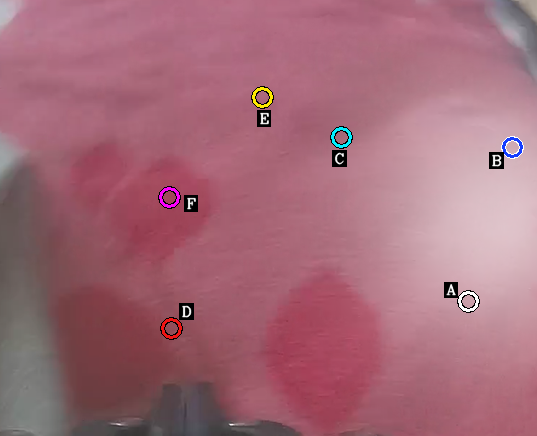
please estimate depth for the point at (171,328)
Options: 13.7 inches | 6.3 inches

6.3 inches

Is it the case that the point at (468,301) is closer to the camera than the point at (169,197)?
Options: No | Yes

Yes

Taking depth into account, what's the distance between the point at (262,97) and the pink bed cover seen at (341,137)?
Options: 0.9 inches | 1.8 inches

1.8 inches

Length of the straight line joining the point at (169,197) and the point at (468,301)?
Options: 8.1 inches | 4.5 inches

4.5 inches

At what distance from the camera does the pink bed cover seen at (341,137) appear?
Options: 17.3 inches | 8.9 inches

8.9 inches

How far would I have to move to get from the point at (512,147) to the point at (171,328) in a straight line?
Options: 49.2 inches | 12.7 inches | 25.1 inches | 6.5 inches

6.5 inches

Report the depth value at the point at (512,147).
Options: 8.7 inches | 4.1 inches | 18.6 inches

8.7 inches

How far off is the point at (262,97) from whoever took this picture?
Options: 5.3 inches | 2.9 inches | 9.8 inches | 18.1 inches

9.8 inches

